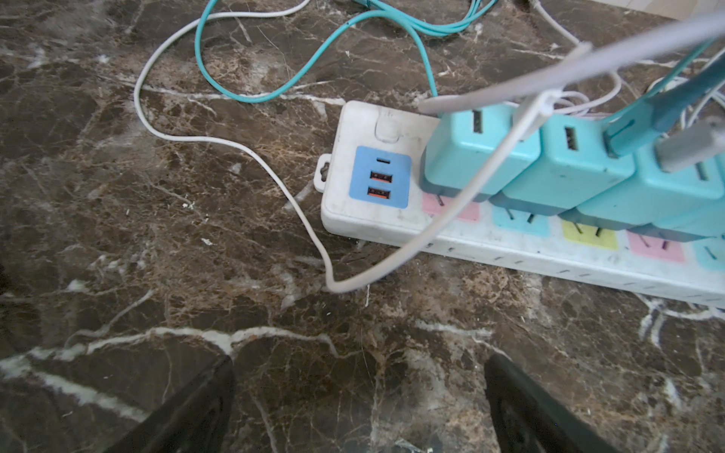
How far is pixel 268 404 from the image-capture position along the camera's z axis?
13.2 cm

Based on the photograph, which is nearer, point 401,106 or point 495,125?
point 495,125

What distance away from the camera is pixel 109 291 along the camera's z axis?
0.142 m

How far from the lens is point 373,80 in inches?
8.32

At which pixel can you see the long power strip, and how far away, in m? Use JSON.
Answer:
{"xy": [373, 211], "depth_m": 0.141}

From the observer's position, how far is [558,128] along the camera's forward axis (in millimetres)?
110

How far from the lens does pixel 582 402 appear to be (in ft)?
0.480

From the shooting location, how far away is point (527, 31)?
0.828 feet

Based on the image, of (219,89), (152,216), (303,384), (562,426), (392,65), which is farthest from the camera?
(392,65)

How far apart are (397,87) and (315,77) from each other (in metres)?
0.067

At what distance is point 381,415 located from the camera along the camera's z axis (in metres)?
0.135

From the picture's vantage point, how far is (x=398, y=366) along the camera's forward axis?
0.470 feet

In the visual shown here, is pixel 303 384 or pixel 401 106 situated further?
pixel 401 106

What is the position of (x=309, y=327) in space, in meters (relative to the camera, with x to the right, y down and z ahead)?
(-0.028, 0.054, 0.146)

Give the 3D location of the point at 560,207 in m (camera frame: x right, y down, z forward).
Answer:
(0.106, -0.009, 0.133)

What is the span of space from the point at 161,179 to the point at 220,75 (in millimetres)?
90

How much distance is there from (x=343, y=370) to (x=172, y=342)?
9.3 centimetres

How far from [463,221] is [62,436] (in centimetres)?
22.3
